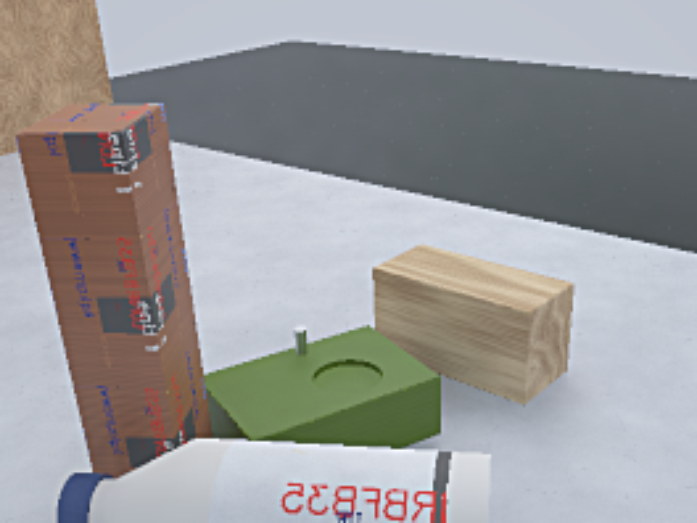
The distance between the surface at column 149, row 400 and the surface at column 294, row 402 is 8.1 cm.
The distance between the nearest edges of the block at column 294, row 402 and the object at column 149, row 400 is 0.5 cm.
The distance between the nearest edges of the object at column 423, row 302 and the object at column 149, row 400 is 14.2 cm.
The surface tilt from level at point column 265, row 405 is 0°.
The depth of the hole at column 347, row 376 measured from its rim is 0.3 cm.
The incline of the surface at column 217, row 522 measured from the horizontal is 54°.
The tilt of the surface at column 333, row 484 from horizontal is 21°.
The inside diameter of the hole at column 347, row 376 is 3.6 cm.
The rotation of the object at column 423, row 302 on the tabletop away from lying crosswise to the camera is 41°.
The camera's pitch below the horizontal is 22°.
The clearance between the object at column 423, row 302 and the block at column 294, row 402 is 2.7 cm.
